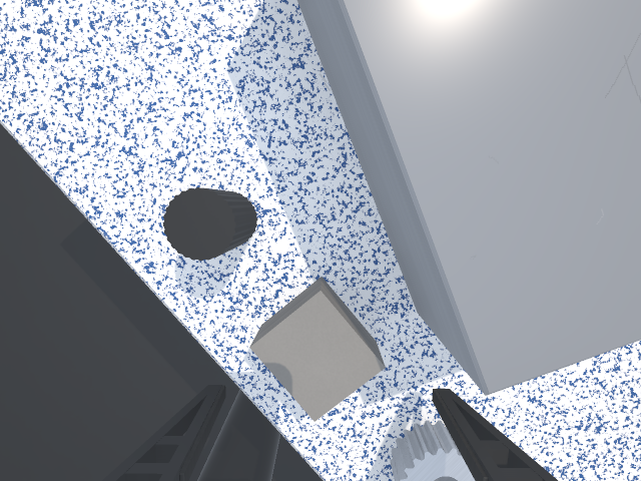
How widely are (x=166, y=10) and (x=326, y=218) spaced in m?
0.093

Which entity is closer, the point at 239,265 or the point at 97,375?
the point at 239,265

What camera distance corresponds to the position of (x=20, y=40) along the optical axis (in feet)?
0.405

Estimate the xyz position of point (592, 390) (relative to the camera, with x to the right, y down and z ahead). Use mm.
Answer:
(106, 58, 134)

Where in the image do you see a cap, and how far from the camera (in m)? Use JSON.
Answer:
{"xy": [208, 222], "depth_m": 0.098}

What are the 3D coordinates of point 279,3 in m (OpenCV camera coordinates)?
(-0.014, -0.083, 0.121)

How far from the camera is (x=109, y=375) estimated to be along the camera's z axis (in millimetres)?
954

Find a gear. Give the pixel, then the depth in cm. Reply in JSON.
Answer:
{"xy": [428, 456], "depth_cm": 12.1}

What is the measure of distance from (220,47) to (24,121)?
7.8cm

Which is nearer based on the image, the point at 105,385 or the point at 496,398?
the point at 496,398

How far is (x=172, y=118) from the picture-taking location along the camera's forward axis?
0.126 metres

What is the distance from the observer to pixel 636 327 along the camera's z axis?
7.2cm

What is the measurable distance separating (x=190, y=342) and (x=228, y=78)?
93.8cm

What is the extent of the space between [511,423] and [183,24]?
0.194 m

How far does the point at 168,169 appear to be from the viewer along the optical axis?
5.02 inches

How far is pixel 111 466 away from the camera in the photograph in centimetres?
98.4

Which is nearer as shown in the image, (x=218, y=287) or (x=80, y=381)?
(x=218, y=287)

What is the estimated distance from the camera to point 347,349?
0.366ft

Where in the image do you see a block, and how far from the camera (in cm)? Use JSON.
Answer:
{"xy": [317, 350], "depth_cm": 11.2}

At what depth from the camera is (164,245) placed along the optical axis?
131mm
